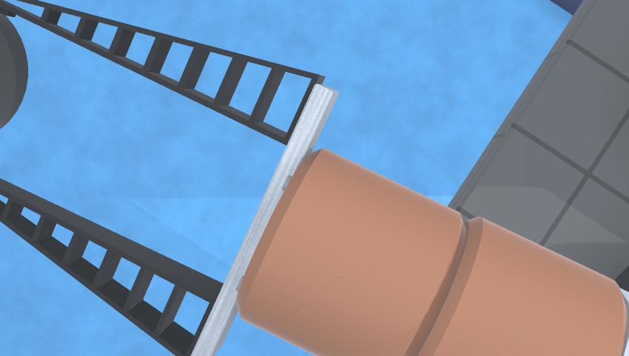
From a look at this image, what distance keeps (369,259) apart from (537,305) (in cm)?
4.7

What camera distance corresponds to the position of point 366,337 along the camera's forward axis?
0.672 ft

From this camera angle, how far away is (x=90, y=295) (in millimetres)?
1350

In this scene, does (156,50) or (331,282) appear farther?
(156,50)

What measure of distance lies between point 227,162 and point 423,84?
0.39 metres

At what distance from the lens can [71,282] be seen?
1.35m

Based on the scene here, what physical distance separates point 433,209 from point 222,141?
1.15m

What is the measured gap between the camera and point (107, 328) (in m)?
1.35

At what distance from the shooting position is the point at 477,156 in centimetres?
134.7

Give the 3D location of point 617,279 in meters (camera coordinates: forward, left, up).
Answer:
(0.395, -0.162, -0.054)

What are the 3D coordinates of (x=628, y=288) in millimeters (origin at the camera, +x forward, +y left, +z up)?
(377, -161, -57)

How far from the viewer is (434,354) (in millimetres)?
200

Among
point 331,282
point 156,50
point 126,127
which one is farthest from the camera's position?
point 126,127

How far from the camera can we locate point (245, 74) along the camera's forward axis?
4.413 ft

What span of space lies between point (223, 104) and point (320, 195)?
4.7cm

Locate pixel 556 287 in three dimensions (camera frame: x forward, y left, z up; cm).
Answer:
(20.6, -6.8, -3.1)

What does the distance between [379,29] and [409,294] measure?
118.6cm

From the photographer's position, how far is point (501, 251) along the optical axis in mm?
210

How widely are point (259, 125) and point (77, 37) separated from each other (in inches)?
2.52

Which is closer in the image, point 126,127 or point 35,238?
point 35,238

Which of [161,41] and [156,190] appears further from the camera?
[156,190]

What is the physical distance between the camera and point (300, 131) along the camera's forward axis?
21.9 cm

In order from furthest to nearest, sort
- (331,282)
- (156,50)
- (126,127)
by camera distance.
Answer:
(126,127) > (156,50) > (331,282)
